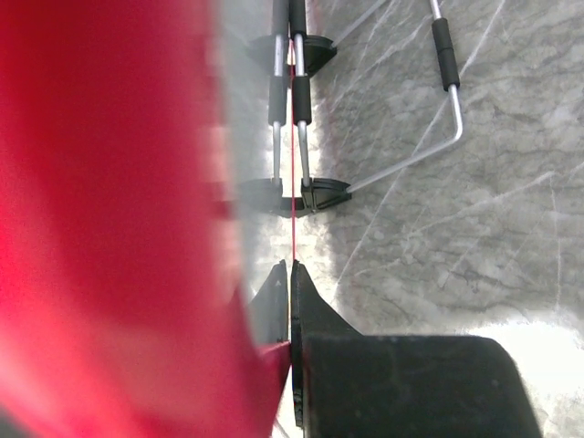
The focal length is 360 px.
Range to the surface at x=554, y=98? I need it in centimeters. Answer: 18.2 centimeters
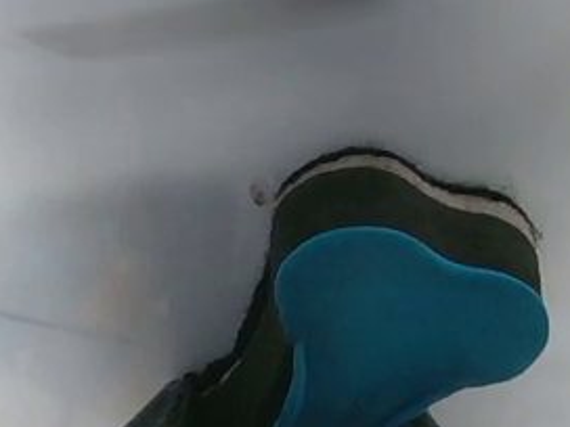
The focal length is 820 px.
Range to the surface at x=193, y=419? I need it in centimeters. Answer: 13.0 centimeters
